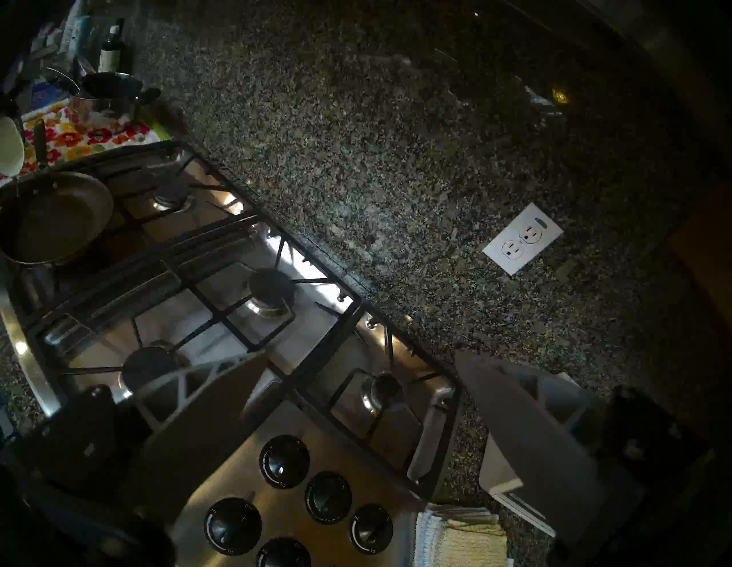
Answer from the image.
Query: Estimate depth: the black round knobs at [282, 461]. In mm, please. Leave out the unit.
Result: 339
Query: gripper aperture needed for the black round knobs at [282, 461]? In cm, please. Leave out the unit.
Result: 6.6
